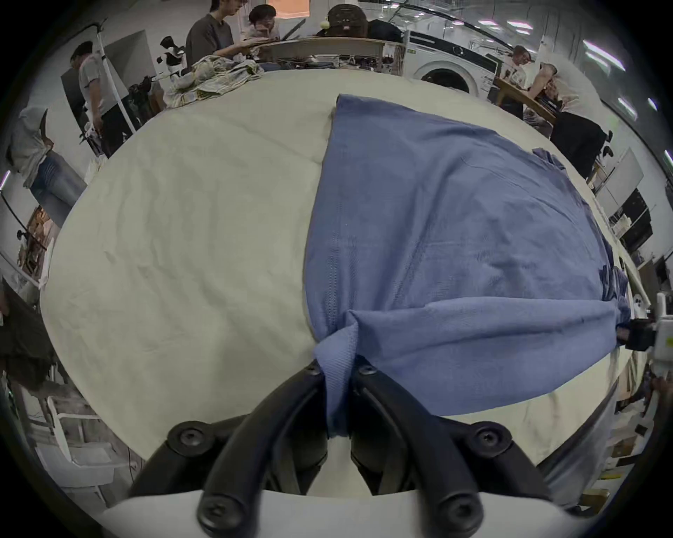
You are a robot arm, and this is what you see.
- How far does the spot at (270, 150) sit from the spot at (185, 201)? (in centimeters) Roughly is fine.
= 11
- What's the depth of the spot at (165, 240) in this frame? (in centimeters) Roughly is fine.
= 14
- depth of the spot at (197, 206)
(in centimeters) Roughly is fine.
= 16
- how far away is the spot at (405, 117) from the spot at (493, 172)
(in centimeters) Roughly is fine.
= 15
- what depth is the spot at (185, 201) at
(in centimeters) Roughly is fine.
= 16
